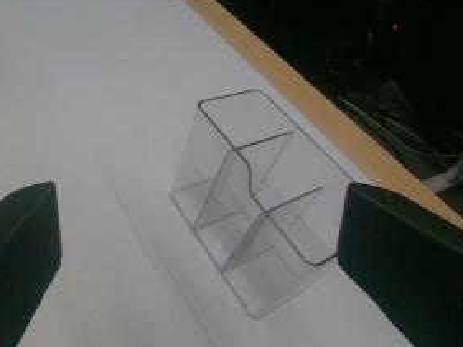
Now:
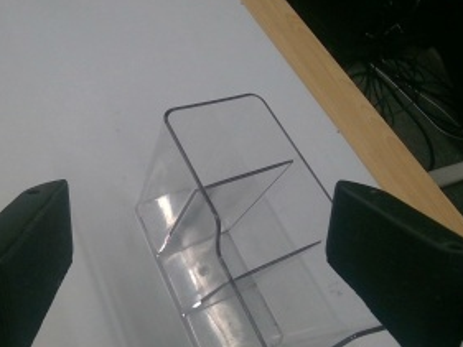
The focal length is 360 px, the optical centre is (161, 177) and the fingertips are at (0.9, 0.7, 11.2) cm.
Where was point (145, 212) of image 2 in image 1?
[179, 198]
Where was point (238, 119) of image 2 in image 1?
[250, 106]
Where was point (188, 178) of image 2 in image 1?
[222, 146]
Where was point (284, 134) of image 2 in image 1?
[284, 114]
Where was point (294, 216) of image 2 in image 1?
[303, 169]
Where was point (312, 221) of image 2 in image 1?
[316, 172]
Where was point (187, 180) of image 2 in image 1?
[216, 156]
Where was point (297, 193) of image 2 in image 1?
[303, 153]
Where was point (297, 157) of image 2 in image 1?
[296, 128]
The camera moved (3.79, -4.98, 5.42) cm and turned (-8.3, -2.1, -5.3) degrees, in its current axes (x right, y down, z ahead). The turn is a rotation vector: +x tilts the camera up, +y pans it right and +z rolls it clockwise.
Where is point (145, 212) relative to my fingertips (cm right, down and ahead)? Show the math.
Match in image 1: (179, 198)
Lens distortion: small
Without the rotation = (179, 198) rotated by (8.3, 2.1, 5.3) degrees = (193, 148)
Disparity in y = 148 − 212 = -64 px
Pixels from centre = 148 − 177 = -29 px
Depth = (focal length × move down − pixels from centre × move ahead) / disparity = (360 × (-4.98) − (-29) × 5.42) / (-64) = (-1792.8 − (-157.18)) / (-64) = -1635.62 / (-64) = 25.6 cm
Right of the camera = (x − centre x) × depth / focal length = (145 − 161) × 25.6 / 360 = -1.1 cm
Down from the camera = (y − centre y) × depth / focal length = (212 − 177) × 25.6 / 360 = 2.5 cm
From the fingertips = (right, down, depth) − fingertips = (-1.1, 2.5, 25.6) − (0.9, 0.7, 11.2) = (-2.0, 1.8, 14.4) cm
Between the fingers? no
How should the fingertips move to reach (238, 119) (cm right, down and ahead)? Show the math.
Match in image 1: (250, 106)
Lens distortion: small
Without the rotation = (250, 106) rotated by (8.3, 2.1, 5.3) degrees = (277, 59)
Disparity in y = 59 − 119 = -60 px
Pixels from centre = 59 − 177 = -118 px
Depth = (focal length × move down − pixels from centre × move ahead) / disparity = (360 × (-4.98) − (-118) × 5.42) / (-60) = (-1792.8 − (-639.56)) / (-60) = -1153.24 / (-60) = 19.2 cm
Right of the camera = (x − centre x) × depth / focal length = (238 − 161) × 19.2 / 360 = 4.1 cm
Down from the camera = (y − centre y) × depth / focal length = (119 − 177) × 19.2 / 360 = -3.1 cm
From the fingertips = (right, down, depth) − fingertips = (4.1, -3.1, 19.2) − (0.9, 0.7, 11.2) = (3.2, -3.8, 8.0) cm
Between the fingers? no
